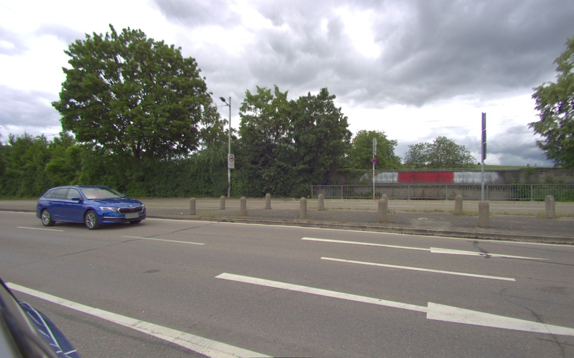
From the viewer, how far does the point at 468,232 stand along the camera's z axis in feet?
25.0

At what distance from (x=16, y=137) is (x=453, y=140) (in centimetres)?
6267

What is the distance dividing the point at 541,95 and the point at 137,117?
95.7 feet

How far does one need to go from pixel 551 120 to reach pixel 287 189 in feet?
58.8

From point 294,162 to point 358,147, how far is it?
67.9 ft

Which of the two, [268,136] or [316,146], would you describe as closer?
[316,146]

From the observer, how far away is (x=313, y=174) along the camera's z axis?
80.0 feet

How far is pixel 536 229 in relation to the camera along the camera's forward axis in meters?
7.73

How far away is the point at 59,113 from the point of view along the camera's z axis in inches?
1007

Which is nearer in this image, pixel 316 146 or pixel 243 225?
pixel 243 225

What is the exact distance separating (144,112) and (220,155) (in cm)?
915

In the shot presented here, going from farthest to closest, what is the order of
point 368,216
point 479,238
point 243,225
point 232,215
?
1. point 232,215
2. point 368,216
3. point 243,225
4. point 479,238

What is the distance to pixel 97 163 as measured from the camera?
1180 inches

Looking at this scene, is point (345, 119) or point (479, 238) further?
point (345, 119)

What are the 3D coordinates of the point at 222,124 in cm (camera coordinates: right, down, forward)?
(-579, -504, 2876)

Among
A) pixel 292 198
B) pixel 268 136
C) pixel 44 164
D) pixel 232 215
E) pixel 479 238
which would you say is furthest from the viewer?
pixel 44 164

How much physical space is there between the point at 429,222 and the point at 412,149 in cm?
4640

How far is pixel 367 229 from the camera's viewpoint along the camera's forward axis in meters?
8.73

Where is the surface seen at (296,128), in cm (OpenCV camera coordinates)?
(118, -415, 2545)

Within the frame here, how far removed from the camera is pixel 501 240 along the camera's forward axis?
23.4ft

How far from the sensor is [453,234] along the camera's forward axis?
7.75 m

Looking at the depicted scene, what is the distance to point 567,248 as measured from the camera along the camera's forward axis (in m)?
6.21

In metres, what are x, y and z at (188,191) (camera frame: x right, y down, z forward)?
(-8.57, 1.17, 27.13)
